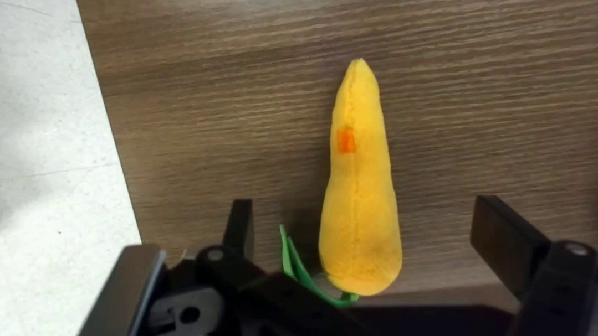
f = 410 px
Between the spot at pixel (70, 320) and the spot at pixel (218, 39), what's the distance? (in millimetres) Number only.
1207

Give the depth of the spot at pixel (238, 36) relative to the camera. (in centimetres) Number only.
20.5

